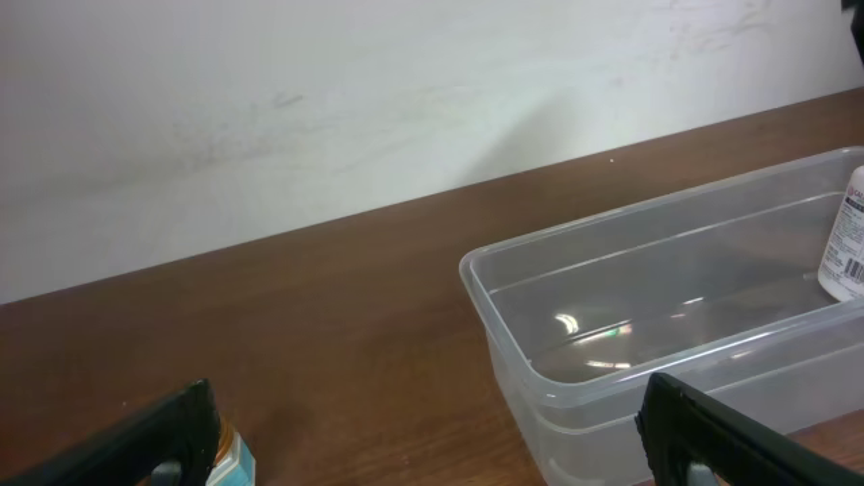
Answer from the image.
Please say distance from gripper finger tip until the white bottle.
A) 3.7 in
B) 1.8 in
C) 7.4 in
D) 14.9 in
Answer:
D
